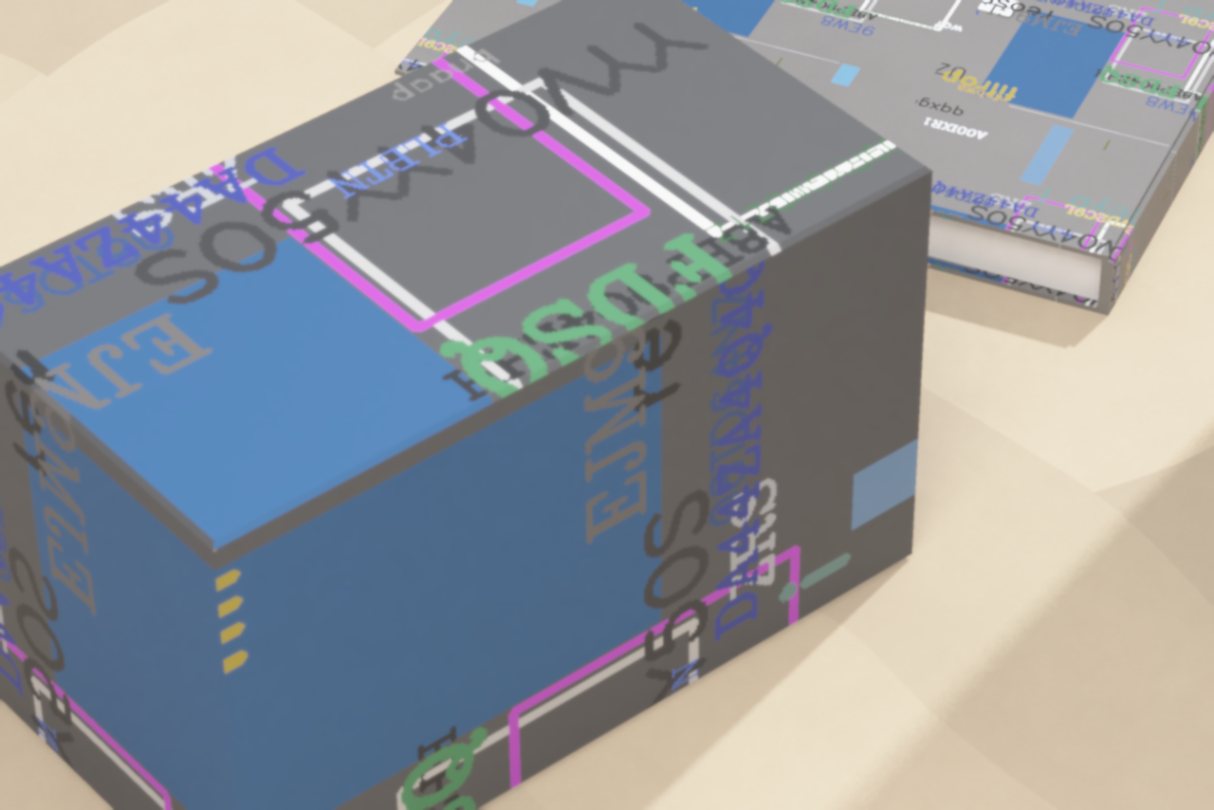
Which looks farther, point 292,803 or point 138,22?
point 138,22

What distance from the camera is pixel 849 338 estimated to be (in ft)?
2.01

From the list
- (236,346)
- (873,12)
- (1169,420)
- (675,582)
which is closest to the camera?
(236,346)

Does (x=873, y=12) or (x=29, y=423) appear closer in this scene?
(x=29, y=423)

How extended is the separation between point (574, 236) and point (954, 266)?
13.2 cm

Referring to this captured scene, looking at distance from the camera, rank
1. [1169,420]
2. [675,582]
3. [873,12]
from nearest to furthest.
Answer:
1. [675,582]
2. [1169,420]
3. [873,12]

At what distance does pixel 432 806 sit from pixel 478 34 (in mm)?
186

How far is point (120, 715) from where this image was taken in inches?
23.42

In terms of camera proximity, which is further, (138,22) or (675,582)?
(138,22)

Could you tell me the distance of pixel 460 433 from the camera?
566mm

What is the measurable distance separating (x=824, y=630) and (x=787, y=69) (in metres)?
0.13

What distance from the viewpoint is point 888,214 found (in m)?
0.60

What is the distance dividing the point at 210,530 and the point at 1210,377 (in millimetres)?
209

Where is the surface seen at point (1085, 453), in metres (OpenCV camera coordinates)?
(0.077, 0.008, 0.674)

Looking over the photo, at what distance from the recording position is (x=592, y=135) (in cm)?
61.2

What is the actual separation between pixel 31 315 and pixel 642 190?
90 mm

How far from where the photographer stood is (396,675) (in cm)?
58.4

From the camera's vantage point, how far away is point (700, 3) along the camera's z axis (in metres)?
0.75

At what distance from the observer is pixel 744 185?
0.60 metres

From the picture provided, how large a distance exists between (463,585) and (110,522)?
0.05 m

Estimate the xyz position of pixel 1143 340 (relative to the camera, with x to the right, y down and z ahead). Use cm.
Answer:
(9.0, -1.1, 69.6)

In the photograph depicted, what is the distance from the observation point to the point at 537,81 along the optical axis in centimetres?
62.2

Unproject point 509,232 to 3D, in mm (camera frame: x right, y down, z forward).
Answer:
(-14, -25, 594)
